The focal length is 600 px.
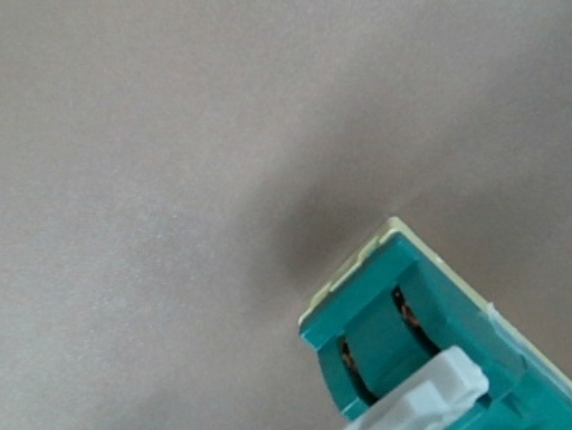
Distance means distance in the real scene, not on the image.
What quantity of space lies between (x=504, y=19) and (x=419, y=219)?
65 mm

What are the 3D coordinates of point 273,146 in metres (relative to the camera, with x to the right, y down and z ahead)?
(-0.004, -0.022, 0.192)

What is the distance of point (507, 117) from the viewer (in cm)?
17.9

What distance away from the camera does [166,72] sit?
191 millimetres

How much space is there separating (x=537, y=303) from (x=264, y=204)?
0.310 feet

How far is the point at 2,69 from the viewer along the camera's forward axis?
200mm

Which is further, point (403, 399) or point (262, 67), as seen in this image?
point (262, 67)

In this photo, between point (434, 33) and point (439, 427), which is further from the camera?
point (434, 33)

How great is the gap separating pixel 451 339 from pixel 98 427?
14.7 centimetres

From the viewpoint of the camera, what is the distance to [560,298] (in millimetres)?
189

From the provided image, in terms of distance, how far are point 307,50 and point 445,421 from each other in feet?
0.369

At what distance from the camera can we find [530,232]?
18.6 centimetres

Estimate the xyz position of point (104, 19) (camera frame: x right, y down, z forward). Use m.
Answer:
(-0.056, -0.061, 0.190)

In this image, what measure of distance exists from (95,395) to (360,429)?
11.7 cm

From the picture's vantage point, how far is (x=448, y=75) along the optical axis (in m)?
0.179

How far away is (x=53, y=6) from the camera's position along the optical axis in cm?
19.2

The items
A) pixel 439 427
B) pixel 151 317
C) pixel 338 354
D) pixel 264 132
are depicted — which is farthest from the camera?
pixel 151 317

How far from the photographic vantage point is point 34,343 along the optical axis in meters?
0.223

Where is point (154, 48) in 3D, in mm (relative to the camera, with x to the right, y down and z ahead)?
(-41, -52, 190)

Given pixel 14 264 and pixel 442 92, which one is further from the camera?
pixel 14 264

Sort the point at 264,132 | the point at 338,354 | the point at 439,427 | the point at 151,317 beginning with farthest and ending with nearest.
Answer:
the point at 151,317, the point at 264,132, the point at 338,354, the point at 439,427

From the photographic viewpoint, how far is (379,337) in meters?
0.162

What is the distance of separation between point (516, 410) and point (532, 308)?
0.127 ft
